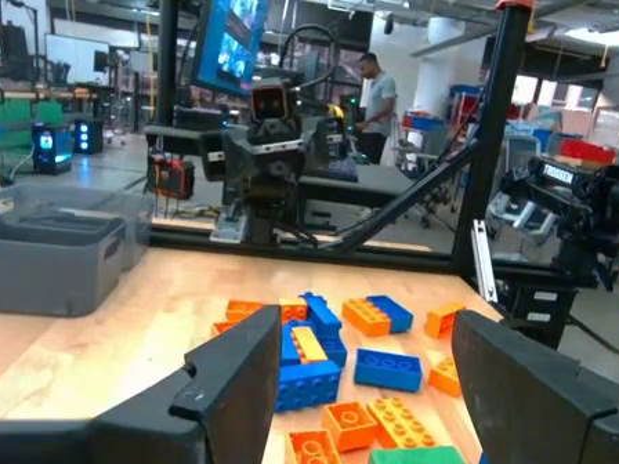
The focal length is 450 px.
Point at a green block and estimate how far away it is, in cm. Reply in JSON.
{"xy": [441, 460], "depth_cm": 31.7}
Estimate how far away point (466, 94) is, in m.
4.759
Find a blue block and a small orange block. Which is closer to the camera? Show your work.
Blue block: pixel (388, 370), depth: about 43.2 cm
Small orange block: pixel (361, 312), depth: about 55.4 cm
Depths: 43.2 < 55.4
Closer to the camera: blue block
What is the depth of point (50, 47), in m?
4.269
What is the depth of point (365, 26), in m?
4.672
